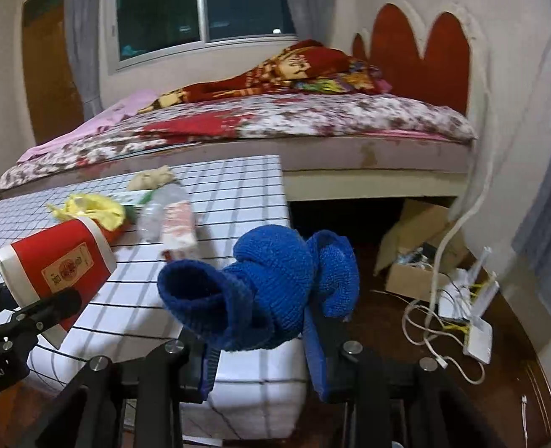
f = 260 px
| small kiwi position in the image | not in this picture |
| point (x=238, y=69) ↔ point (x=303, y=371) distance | 2100 millimetres |
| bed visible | yes |
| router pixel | (x=473, y=318) |
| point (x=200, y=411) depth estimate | 180 millimetres |
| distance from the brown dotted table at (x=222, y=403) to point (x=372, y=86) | not in frame |
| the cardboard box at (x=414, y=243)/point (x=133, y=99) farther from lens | point (x=133, y=99) |
